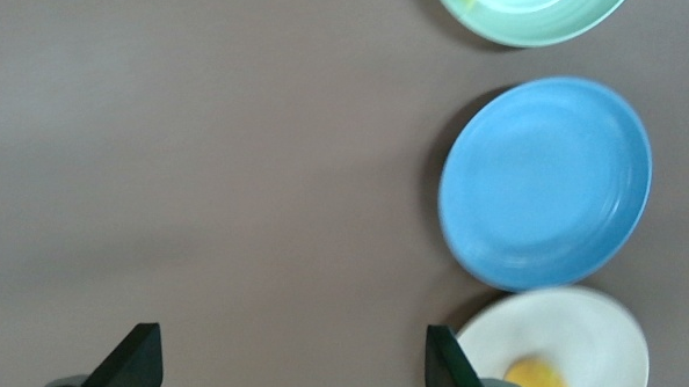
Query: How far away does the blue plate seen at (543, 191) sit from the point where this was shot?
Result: 422mm
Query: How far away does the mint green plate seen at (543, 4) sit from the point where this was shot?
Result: 377mm
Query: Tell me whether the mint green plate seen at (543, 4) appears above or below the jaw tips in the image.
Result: Above
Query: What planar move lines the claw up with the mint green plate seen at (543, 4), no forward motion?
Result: Right 197mm / up 192mm
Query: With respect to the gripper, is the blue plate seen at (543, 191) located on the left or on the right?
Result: Right
